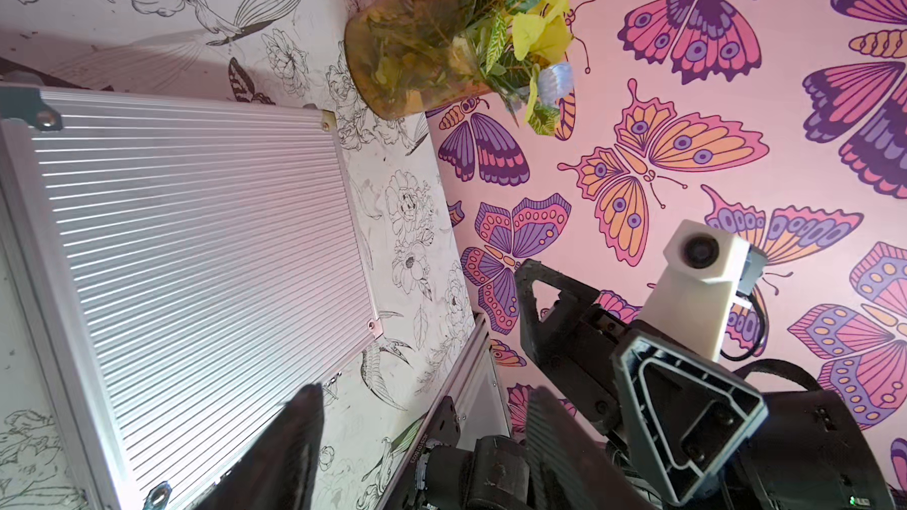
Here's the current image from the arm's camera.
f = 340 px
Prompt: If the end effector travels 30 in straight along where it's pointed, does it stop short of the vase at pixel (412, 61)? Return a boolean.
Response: false

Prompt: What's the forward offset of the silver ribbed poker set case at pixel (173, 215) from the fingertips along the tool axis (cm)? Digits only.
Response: 11.3

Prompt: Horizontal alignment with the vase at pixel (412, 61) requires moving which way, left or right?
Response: left

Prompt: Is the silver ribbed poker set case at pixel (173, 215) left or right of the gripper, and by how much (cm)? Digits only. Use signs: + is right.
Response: -14.8

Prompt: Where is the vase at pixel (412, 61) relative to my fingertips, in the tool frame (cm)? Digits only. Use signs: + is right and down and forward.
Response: -1.9, -5.6, 37.4

